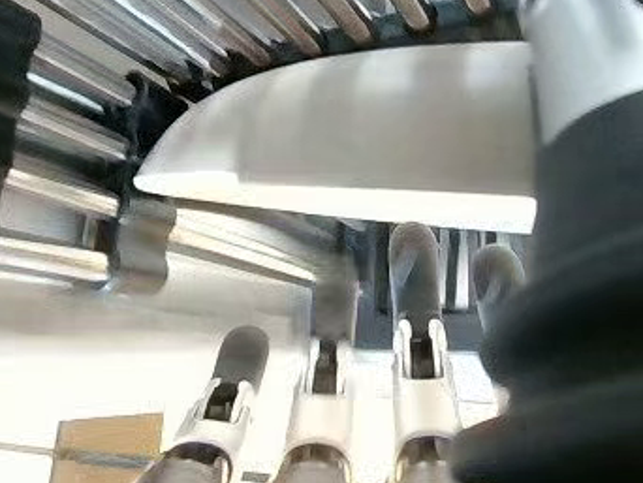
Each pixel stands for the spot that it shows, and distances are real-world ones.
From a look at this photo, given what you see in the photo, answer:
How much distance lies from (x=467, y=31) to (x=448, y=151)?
0.212 feet

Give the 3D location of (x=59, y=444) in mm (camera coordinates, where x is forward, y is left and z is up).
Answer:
(469, 197, -153)

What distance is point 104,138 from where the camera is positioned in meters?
0.156

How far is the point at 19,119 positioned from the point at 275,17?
0.065 meters

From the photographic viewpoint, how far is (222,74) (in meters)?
0.175

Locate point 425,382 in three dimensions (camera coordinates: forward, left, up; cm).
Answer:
(9.0, -1.7, -2.2)

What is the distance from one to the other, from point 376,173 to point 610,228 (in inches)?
1.58

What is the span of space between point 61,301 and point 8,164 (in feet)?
0.156

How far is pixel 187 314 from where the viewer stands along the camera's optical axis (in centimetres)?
20.6

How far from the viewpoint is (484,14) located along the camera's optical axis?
131 millimetres

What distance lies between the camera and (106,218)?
0.518 ft

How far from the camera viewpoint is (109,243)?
0.513ft

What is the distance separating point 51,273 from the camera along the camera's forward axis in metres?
0.145

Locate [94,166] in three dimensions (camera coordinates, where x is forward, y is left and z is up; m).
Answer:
(0.158, 0.060, 0.021)

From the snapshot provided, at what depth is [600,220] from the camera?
0.058 metres

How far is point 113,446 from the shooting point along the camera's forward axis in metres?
0.456

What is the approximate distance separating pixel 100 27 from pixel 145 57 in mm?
16
